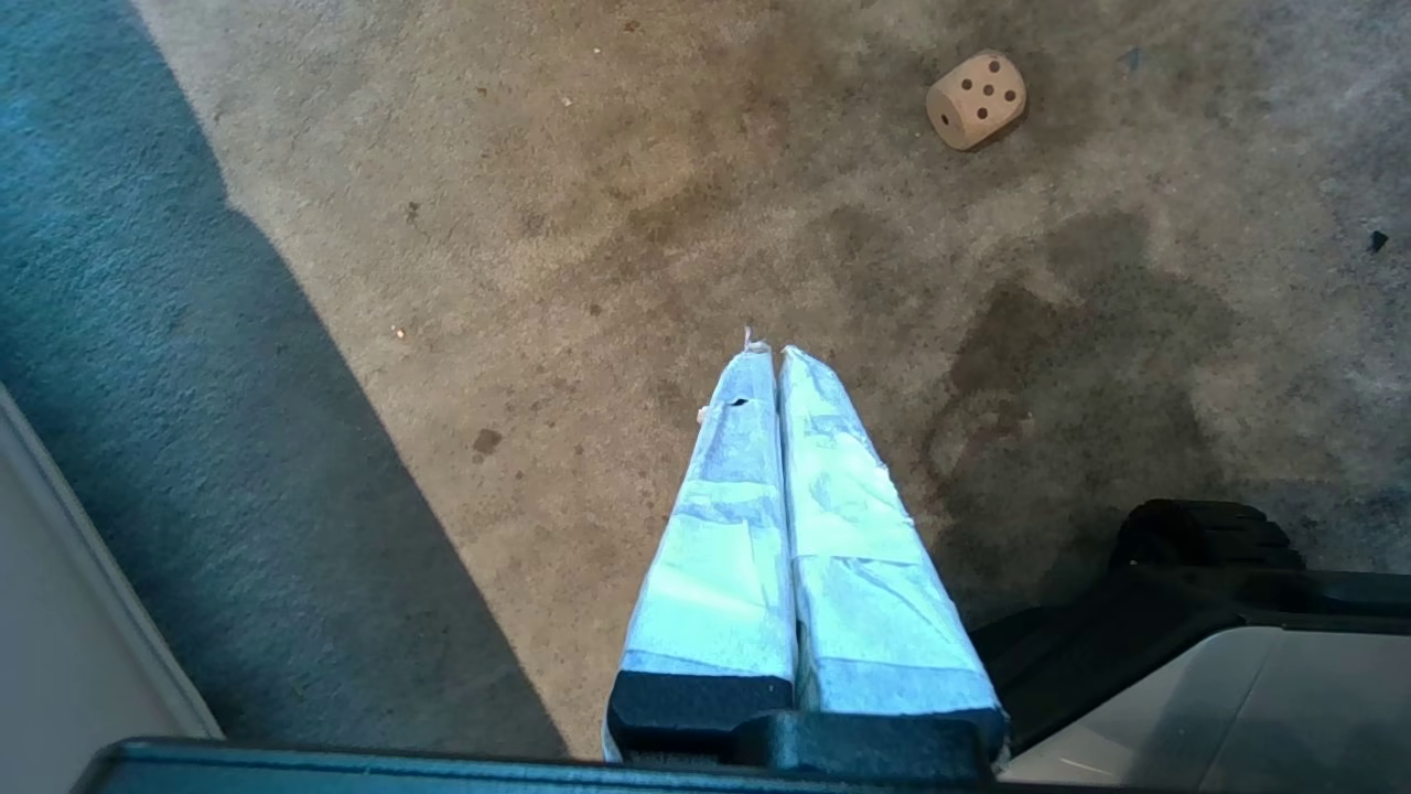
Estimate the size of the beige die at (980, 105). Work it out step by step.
Real span: about 5.2 cm
Endpoints: (955, 67), (997, 130)
Span in the image = sqrt((997 - 955)^2 + (130 - 67)^2) = 76 px
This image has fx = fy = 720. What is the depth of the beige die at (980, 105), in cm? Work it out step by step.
Depth = focal length * real span / span in the image = 720 * 5.2 / 76 = 49.3 cm
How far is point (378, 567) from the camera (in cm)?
60.3
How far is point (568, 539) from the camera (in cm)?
59.4
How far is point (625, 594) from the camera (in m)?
0.598
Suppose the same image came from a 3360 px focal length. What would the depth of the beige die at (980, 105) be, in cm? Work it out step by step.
Depth = focal length * real span / span in the image = 3360 * 5.2 / 76 = 229.9 cm
